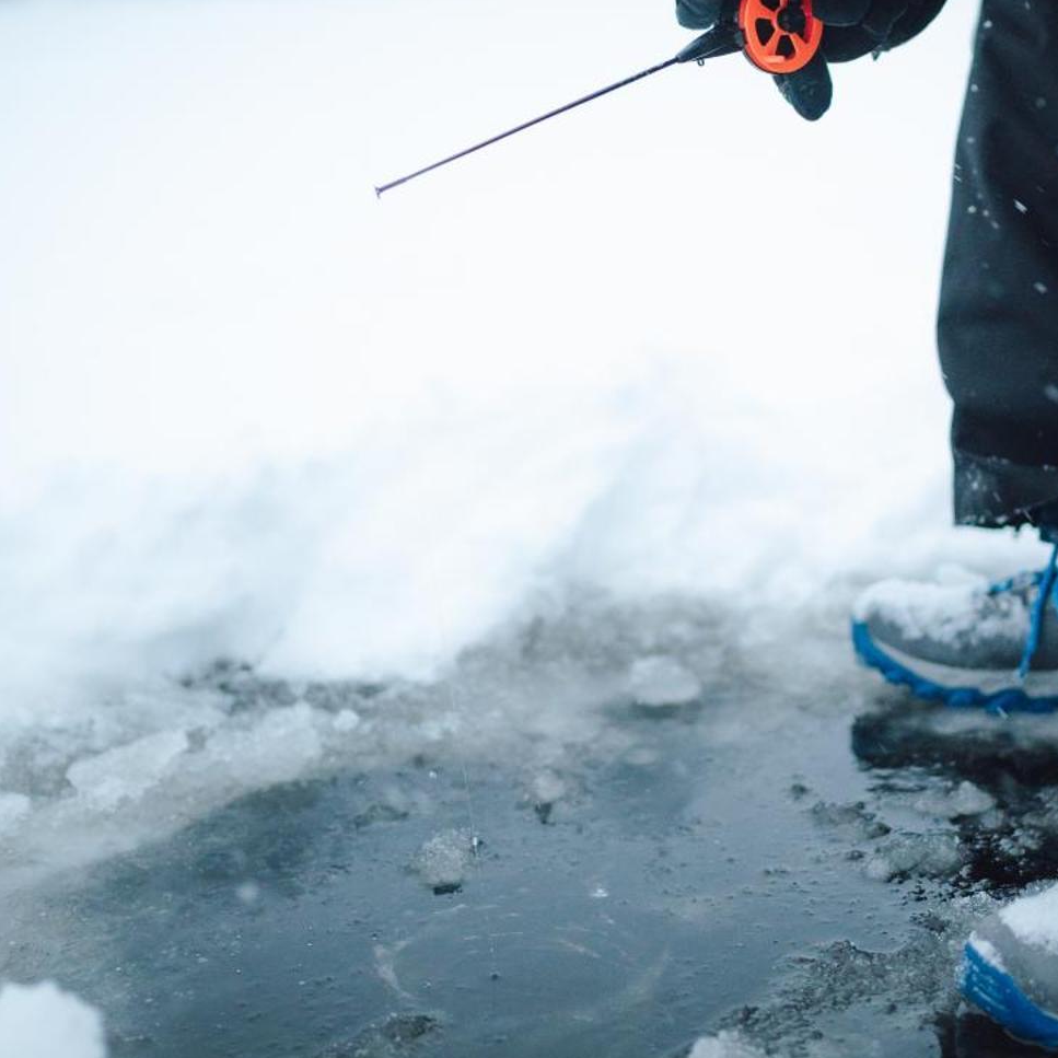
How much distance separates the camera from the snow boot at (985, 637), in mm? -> about 1596 millimetres
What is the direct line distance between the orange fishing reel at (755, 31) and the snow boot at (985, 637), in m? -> about 0.546 metres
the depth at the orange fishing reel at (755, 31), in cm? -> about 142.0 centimetres
